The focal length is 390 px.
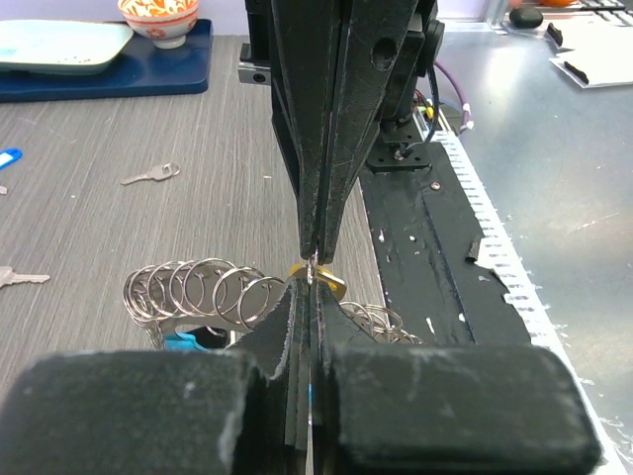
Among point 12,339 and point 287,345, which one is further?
point 12,339

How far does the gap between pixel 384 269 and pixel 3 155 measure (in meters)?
0.421

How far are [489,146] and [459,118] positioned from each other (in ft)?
0.202

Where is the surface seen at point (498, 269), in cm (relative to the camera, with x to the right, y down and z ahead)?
(15.8, 2.6, 33.5)

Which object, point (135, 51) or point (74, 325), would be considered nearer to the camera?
point (74, 325)

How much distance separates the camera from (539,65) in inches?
22.83

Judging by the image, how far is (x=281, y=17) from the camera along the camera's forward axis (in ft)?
0.396

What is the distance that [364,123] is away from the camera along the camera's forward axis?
0.449 ft

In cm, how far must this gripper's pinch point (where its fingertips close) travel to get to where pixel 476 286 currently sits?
22.2

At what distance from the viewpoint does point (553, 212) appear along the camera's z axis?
38.4cm

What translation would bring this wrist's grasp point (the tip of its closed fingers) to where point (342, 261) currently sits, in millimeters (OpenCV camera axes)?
(25, 1, 190)

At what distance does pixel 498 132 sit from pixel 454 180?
120 millimetres

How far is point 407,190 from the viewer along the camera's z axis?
399 millimetres

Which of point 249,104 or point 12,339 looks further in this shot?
point 249,104

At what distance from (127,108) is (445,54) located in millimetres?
468

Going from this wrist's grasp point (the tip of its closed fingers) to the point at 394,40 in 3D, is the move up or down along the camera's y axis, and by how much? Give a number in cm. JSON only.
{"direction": "up", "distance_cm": 8.3}

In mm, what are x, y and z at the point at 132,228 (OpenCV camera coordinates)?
(-172, -11, 359)

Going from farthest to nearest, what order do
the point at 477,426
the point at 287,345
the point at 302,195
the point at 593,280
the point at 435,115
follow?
the point at 435,115
the point at 593,280
the point at 302,195
the point at 287,345
the point at 477,426

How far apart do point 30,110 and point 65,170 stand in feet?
0.475

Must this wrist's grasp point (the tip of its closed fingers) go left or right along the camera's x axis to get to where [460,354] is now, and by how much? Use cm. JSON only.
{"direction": "right", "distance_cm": 1.6}

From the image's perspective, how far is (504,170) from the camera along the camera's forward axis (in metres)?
0.423

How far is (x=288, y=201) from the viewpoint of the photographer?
15.19 inches

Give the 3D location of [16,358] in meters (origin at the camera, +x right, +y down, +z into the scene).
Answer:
(-0.217, 0.086, 0.277)

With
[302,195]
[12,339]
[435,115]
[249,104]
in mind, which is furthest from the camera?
[249,104]

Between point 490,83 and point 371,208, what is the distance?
31.6 cm

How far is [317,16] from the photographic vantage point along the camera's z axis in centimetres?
12.1

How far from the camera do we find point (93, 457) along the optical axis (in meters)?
0.029
